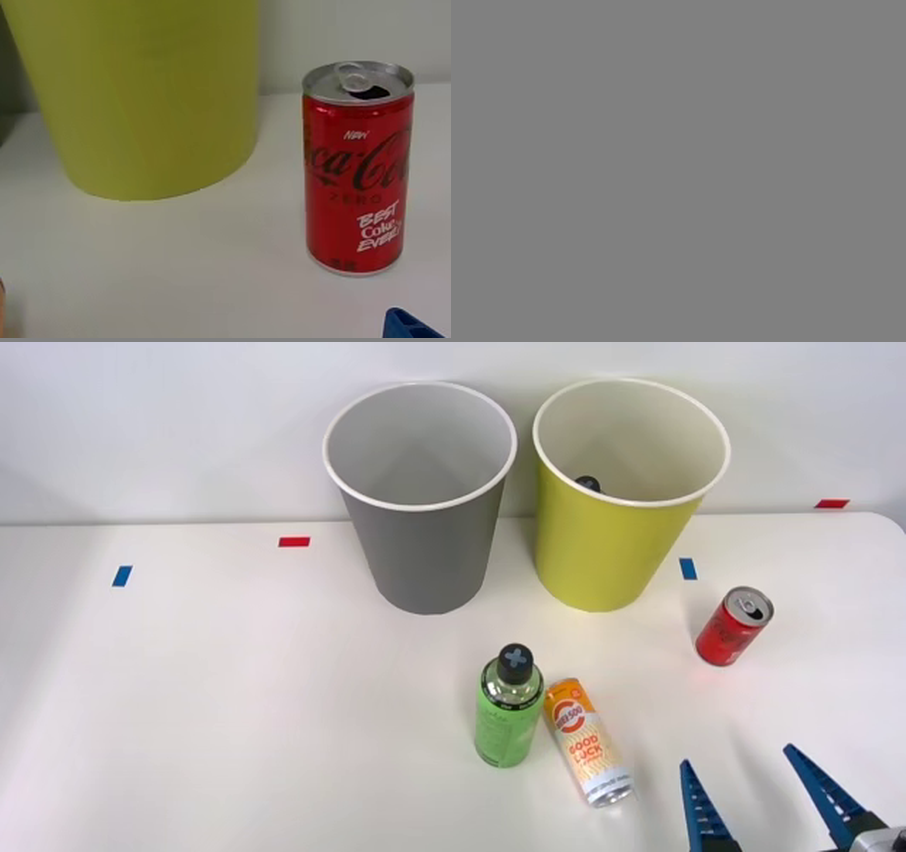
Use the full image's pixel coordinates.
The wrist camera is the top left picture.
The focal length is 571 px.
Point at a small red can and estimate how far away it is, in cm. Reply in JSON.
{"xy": [358, 165], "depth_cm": 26.9}
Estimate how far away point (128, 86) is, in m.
0.35
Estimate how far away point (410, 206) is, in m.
0.35
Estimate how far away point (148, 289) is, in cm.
32.1
